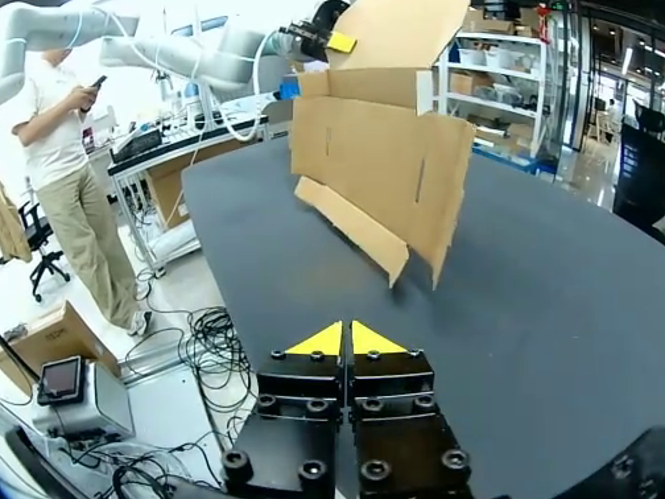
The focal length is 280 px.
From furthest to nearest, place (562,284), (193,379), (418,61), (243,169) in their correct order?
(193,379), (243,169), (562,284), (418,61)

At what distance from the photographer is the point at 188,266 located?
61.63 inches

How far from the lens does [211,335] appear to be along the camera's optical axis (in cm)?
114.6

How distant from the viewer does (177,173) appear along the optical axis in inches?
54.39

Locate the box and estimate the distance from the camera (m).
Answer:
[372, 153], 0.292 m

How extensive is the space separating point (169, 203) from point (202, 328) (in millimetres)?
778

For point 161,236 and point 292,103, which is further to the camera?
point 292,103

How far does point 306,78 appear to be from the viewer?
341 mm

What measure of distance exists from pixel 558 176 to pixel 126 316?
3401mm

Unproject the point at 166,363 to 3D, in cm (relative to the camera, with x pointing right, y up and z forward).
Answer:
(-71.7, -50.4, 97.4)

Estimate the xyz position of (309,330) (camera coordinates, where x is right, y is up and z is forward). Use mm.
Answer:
(-23, -80, 266)

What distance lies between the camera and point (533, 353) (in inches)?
8.08

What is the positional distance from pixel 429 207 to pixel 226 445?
1.00 m

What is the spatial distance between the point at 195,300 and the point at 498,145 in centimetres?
275.5

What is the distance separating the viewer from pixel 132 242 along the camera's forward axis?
1.85m

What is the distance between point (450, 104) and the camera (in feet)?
8.97

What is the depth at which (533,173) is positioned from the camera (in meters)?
1.95

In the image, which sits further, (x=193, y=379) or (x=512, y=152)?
(x=512, y=152)
